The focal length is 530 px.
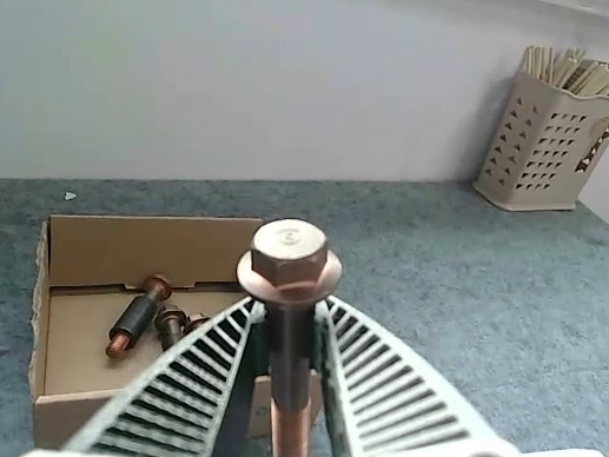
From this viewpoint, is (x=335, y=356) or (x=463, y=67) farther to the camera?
(x=463, y=67)

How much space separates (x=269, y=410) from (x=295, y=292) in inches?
8.36

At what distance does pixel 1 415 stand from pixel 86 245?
116mm

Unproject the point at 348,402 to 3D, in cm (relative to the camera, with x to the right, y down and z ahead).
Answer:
(0.7, 3.0, 9.1)

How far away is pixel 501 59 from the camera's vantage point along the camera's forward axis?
0.622m

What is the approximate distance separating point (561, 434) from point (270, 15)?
1.345ft

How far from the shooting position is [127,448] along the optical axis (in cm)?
8.4

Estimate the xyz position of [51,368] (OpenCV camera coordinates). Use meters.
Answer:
(-0.148, 0.081, 0.313)

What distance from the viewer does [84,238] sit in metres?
0.358

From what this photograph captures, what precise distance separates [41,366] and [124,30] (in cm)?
28.3

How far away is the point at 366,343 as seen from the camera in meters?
0.105

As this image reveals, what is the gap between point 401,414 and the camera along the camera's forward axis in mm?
88

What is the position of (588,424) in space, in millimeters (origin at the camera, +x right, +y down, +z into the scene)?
(205, 142, 386)

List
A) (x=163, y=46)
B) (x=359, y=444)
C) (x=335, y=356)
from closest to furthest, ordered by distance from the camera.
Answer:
(x=359, y=444)
(x=335, y=356)
(x=163, y=46)

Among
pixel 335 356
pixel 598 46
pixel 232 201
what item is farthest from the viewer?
pixel 598 46

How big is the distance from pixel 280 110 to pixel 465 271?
24.5cm

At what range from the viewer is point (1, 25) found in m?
0.401

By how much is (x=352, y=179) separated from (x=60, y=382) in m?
0.407

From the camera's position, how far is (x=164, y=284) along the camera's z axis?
37.6 centimetres

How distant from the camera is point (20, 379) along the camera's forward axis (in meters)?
0.305

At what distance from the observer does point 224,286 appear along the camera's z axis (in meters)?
0.411

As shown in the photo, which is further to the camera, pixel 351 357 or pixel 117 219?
pixel 117 219

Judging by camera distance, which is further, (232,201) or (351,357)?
(232,201)
